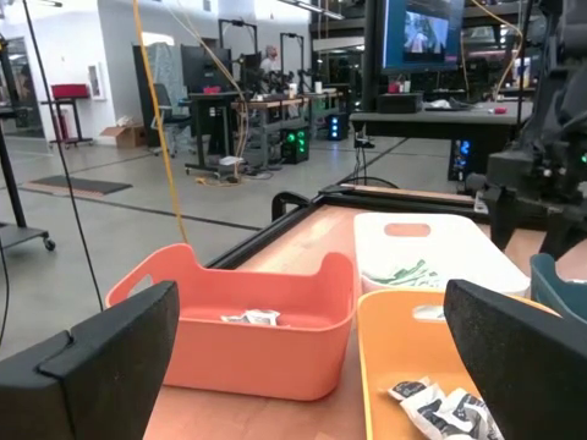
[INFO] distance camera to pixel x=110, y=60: 176.5 in
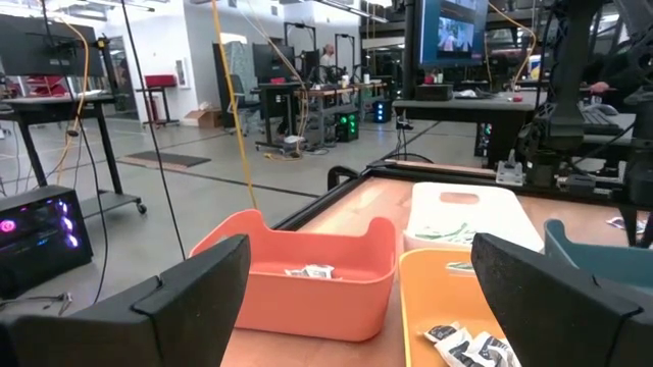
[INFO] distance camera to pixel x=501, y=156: 40.5 in
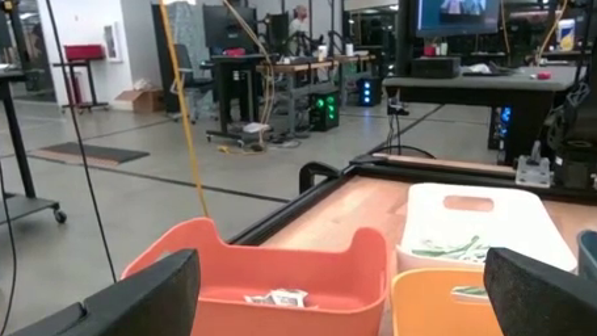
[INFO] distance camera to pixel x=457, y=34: 48.5 in
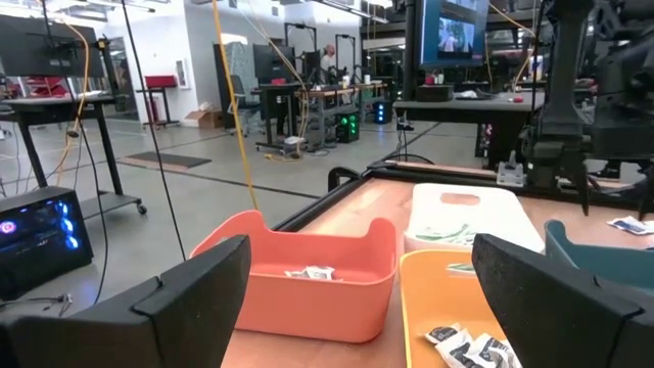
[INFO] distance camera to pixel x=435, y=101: 43.5 in
